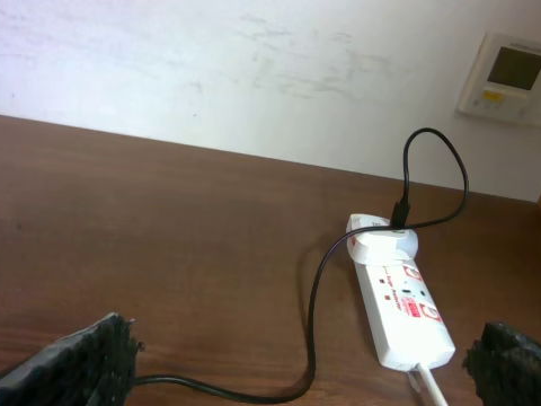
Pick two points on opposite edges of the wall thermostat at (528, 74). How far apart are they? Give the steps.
Physical size ≈ 12.9 cm
Edges: (517, 123), (536, 43)
Apparent size = √((536 − 517)² + (123 − 43)²) = 82 px
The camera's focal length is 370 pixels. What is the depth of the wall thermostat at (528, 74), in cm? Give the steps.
Distance from the camera = focal length × physical size / apparent size = 370 × 12.9 / 82 = 58.2 cm
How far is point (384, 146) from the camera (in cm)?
63.9
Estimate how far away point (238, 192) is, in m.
0.505
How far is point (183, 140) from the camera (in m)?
0.602
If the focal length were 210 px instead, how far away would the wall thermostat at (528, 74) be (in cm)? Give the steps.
Distance from the camera = focal length × physical size / apparent size = 210 × 12.9 / 82 = 33.0 cm
